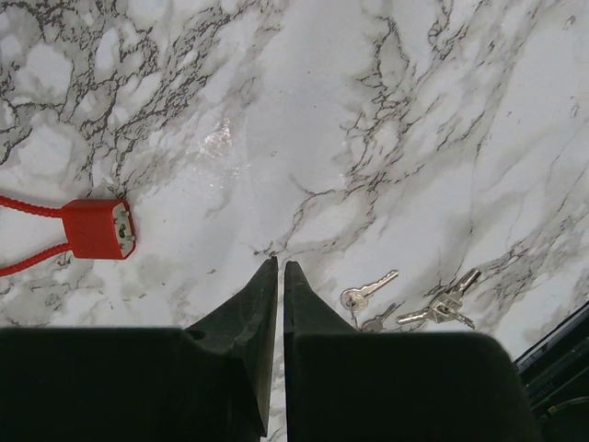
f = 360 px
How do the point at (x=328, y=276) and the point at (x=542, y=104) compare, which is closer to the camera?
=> point at (x=542, y=104)
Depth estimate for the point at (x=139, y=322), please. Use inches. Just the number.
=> 10.2
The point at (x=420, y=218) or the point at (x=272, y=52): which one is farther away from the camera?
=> point at (x=420, y=218)
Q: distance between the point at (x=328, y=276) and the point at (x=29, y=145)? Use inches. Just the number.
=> 7.5
